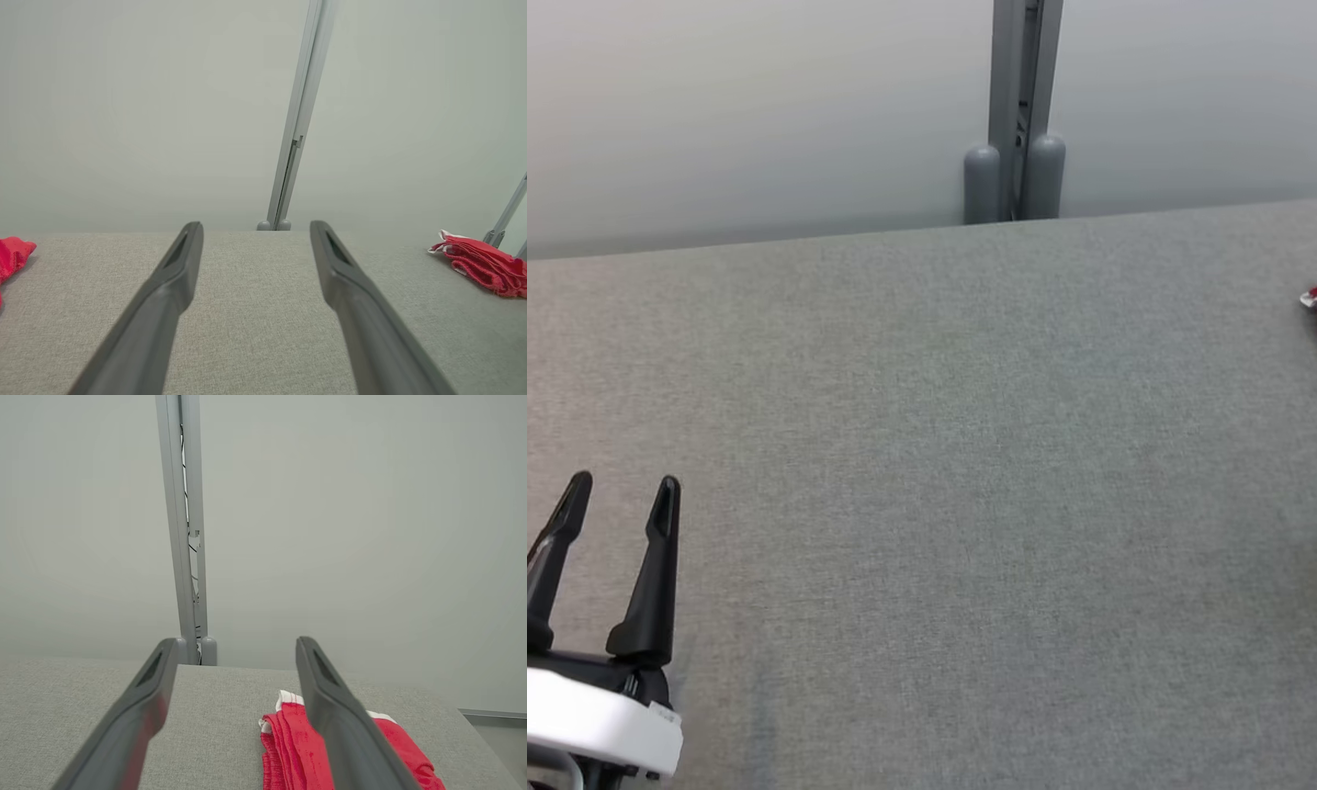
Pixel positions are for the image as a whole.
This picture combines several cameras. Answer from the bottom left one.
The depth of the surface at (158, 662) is 0.089 m.
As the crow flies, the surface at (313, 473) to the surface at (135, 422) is 0.331 m.
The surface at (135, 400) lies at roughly 0.482 m from the camera.
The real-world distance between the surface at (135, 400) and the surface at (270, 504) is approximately 0.297 m.
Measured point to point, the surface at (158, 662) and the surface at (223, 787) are 0.227 m apart.
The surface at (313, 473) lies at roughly 0.545 m from the camera.
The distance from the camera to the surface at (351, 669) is 0.749 m.
